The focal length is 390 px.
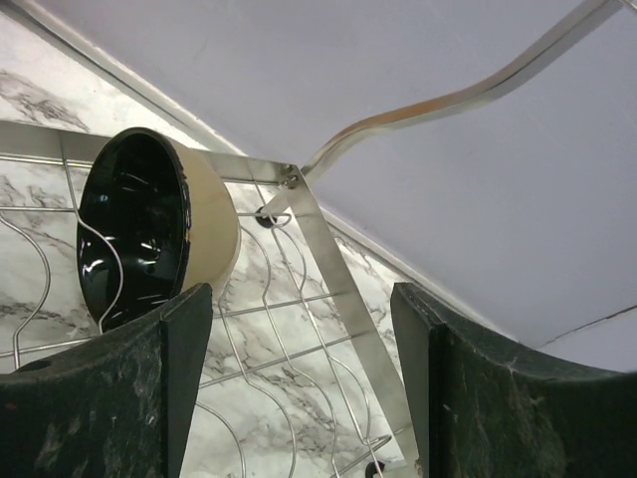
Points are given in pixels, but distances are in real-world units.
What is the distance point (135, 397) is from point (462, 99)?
264 mm

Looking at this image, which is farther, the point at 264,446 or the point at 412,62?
the point at 412,62

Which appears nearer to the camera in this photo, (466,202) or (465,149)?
(465,149)

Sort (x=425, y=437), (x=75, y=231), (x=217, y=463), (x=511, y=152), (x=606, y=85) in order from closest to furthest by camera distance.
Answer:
(x=425, y=437) < (x=217, y=463) < (x=75, y=231) < (x=606, y=85) < (x=511, y=152)

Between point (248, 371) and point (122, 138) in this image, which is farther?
point (248, 371)

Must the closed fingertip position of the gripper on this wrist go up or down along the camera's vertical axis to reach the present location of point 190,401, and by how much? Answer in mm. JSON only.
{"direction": "down", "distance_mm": 32}

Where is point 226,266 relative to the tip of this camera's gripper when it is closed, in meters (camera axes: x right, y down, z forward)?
(-0.042, -0.005, 0.053)

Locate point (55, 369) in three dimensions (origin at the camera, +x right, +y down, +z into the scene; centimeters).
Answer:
(-4.9, 2.4, 7.1)

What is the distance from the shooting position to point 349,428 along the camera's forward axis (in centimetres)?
33.9

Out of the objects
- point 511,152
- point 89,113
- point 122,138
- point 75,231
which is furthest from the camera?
point 511,152

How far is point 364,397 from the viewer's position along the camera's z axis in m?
0.37

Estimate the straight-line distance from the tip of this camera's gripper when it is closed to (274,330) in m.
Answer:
0.20

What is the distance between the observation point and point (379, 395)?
310 millimetres

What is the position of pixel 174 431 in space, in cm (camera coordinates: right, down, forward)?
(-4.0, 5.2, 10.6)

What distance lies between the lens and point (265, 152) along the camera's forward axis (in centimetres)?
46.5

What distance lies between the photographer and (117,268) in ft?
0.76

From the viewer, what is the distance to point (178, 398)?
4.31 inches

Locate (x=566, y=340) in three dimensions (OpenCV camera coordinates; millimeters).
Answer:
(404, 162, 635)

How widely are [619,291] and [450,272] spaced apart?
249 millimetres

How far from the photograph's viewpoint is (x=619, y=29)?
346 millimetres

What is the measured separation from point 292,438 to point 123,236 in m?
0.19

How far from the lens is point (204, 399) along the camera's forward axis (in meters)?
0.27

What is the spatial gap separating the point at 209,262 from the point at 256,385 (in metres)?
0.15

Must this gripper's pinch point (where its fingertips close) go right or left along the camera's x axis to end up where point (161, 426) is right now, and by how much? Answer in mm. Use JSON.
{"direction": "left", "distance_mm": 33}

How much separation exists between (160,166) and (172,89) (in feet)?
0.81

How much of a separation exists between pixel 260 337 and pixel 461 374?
26.9 cm

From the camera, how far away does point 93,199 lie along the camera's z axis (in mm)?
234
